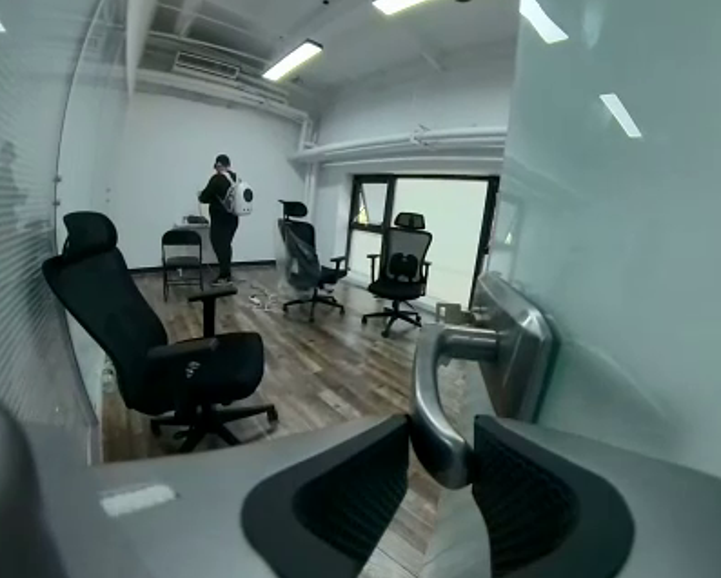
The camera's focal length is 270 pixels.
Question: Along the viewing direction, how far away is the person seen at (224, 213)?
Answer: Approximately 11.3 ft.

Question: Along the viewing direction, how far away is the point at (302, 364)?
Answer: Approximately 6.6 ft.

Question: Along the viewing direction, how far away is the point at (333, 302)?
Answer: Approximately 9.9 ft.

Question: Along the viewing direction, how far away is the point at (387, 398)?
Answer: Approximately 5.4 ft.

